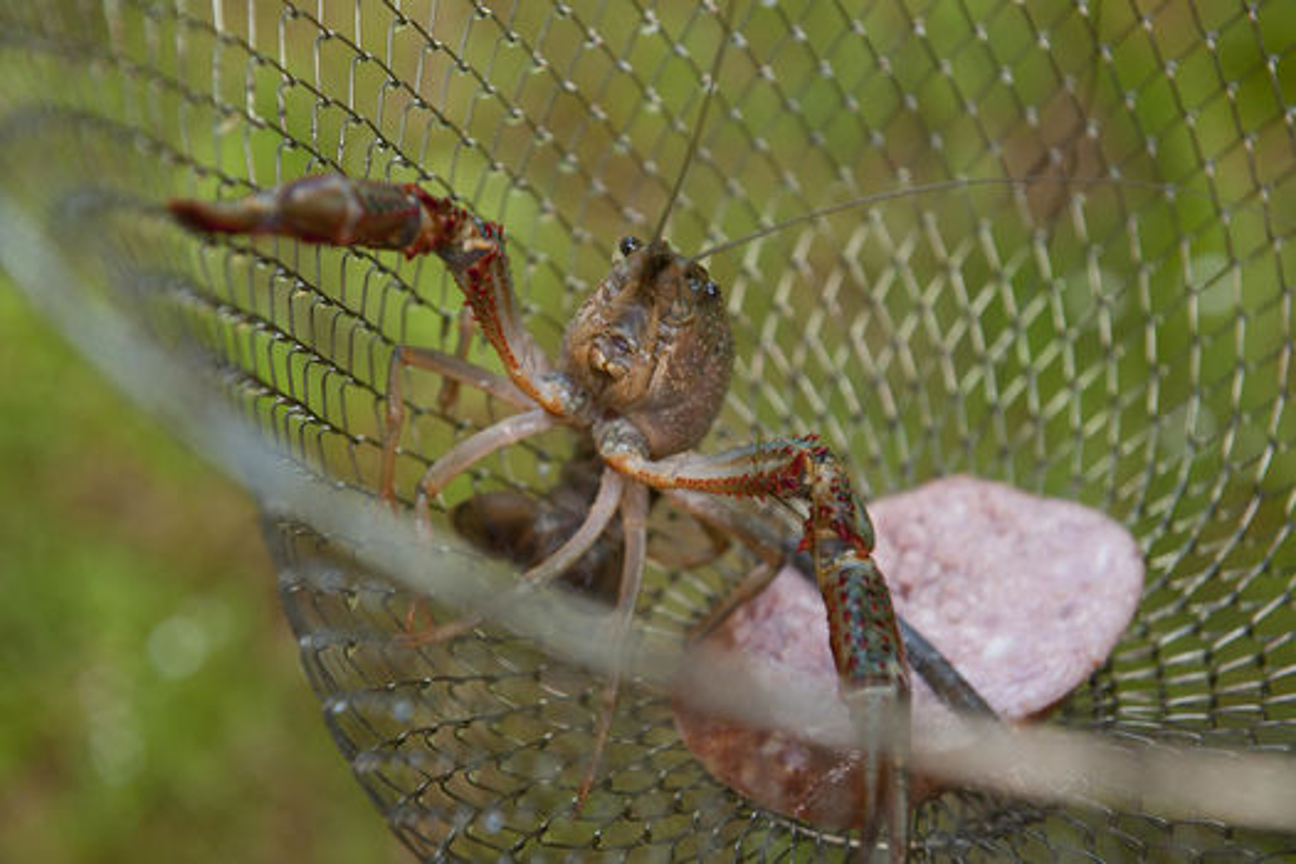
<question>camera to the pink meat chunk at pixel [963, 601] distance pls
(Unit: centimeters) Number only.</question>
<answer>29.5</answer>
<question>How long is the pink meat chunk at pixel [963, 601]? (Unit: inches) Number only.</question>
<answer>2.8</answer>
